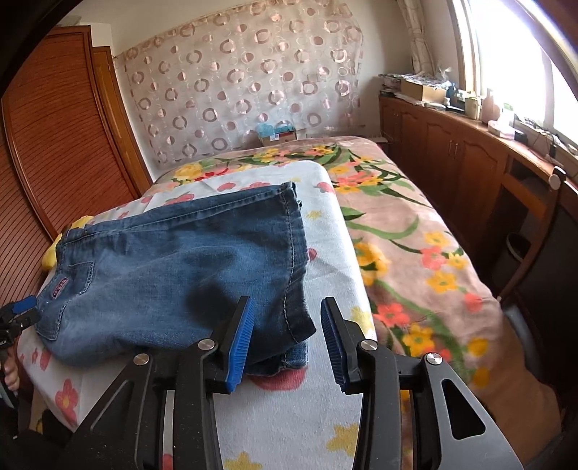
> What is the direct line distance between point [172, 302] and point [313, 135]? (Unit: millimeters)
2075 mm
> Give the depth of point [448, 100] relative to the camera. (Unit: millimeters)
969 mm
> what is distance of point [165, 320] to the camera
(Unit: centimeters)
16.3 cm
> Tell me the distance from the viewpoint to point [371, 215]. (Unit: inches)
26.1 in
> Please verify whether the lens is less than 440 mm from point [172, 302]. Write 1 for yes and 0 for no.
1
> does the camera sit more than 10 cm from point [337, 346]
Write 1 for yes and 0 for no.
0
